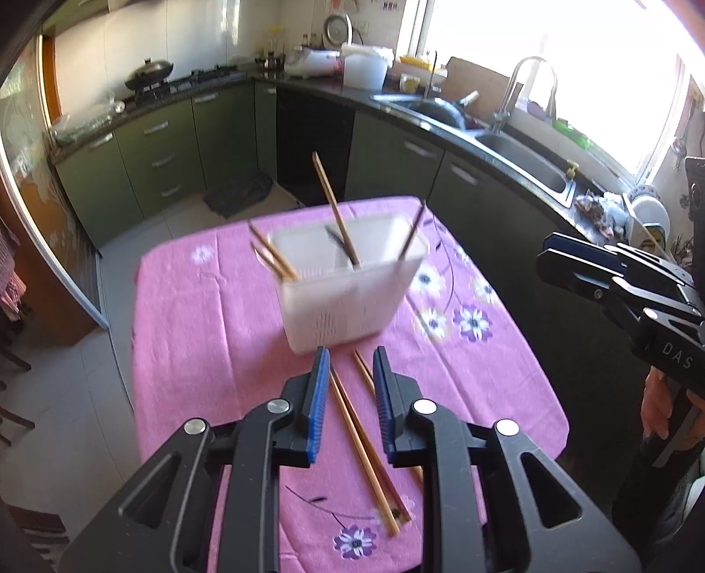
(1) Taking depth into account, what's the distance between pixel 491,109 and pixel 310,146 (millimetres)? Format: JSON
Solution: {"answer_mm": 882}
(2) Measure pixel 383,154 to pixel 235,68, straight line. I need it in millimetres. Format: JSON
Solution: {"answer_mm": 1519}
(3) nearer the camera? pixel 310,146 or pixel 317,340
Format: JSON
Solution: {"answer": "pixel 317,340"}
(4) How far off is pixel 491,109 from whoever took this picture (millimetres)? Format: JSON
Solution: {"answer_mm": 881}
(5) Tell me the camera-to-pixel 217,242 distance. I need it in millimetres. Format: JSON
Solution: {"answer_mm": 438}
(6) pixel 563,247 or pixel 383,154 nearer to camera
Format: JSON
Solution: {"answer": "pixel 563,247"}
